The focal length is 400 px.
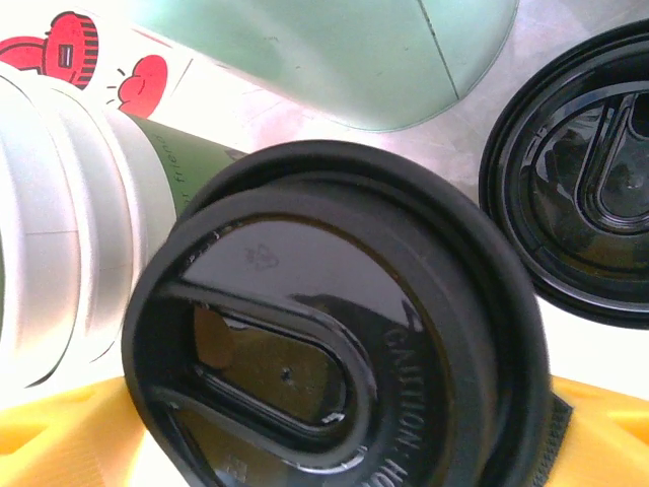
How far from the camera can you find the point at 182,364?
0.277 ft

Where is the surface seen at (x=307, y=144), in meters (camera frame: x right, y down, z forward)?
(-0.002, -0.019, 0.076)

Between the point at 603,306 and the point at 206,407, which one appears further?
the point at 603,306

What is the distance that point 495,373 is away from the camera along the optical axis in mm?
64

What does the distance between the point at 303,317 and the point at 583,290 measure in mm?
113

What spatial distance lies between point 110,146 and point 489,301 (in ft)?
0.309

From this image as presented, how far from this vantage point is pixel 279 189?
0.226 feet

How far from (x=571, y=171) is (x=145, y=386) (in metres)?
0.146

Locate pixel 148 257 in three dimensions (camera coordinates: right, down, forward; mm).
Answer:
(-44, 3, 103)

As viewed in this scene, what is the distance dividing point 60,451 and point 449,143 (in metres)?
0.163

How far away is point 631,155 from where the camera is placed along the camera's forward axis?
129mm

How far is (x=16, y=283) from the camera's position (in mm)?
74

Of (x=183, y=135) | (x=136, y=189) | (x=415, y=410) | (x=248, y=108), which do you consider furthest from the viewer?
(x=248, y=108)

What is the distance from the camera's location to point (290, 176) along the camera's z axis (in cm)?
7.9

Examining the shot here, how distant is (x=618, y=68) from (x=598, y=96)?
1.0 cm

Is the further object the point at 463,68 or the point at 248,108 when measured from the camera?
the point at 248,108

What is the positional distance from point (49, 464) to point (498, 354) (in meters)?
0.074

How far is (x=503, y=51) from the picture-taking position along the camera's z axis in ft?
0.514

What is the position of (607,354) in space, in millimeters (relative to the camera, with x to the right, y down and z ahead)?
(112, 43, 154)

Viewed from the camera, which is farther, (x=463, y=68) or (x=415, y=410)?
(x=463, y=68)

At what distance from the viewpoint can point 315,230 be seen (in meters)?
0.066

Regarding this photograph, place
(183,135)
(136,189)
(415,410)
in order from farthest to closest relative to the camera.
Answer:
(183,135)
(136,189)
(415,410)

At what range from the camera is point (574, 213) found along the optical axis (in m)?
0.139
